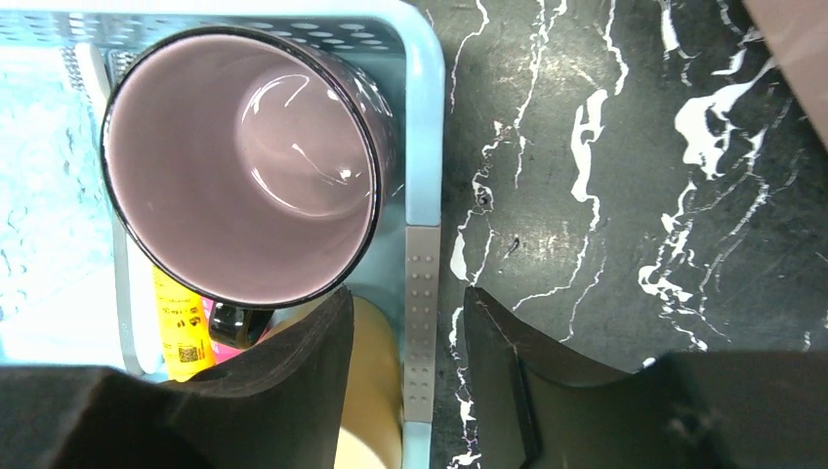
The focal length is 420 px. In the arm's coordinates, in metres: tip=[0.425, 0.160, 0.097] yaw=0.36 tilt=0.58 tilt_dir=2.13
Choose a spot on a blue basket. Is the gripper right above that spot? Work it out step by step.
Blue basket: pixel (44, 23)
Where the gripper would land: (416, 227)
Gap right in the picture ~ -0.126 m
Gap up in the picture ~ 0.089 m
Picture right, in the arm's axes = (cos(yaw), sin(yaw)) = (cos(0.36), sin(0.36)) = (0.936, 0.352)
Picture up, in the arm's axes = (-sin(yaw), cos(yaw)) = (-0.352, 0.936)
Move = gap right * picture right + gap up * picture up = -0.126 * (0.936, 0.352) + 0.089 * (-0.352, 0.936) = (-0.149, 0.039) m
Goal = tip + move = (0.425, 0.160) + (-0.149, 0.039) = (0.276, 0.199) m
Length of the move = sqrt((-0.149)**2 + 0.039**2) = 0.154 m
Lined up (within 0.02 m)? 0.154 >= 0.02, so no
